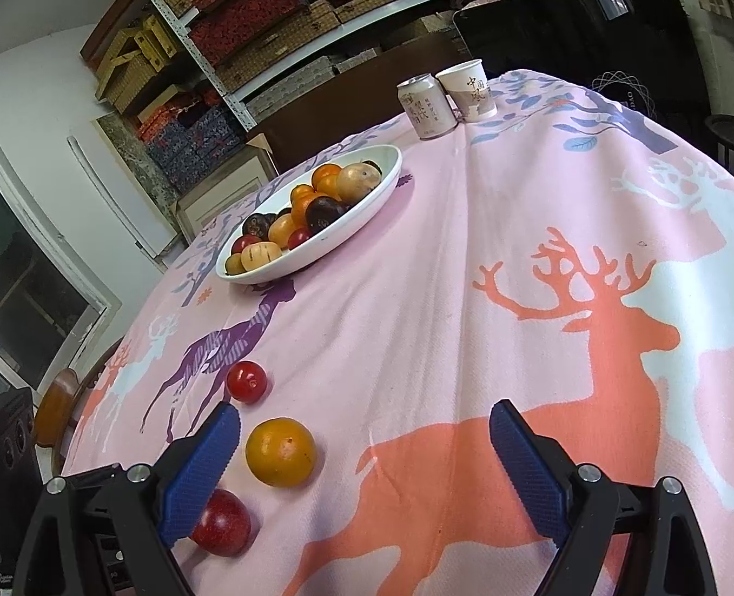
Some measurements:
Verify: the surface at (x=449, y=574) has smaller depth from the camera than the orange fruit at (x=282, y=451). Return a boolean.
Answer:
true
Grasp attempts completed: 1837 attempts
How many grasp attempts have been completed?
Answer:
A total of 1837 grasp attempts have been completed.
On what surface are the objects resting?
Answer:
The objects rest on a table covered with a pink cloth decorated with deer and branches.
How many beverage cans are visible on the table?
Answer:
One can.
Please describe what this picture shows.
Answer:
The picture shows a two-fingered gripper over a table with a patterned cloth, on which there are several loose round fruits, a white dish of assorted produce, a can and a paper cup.
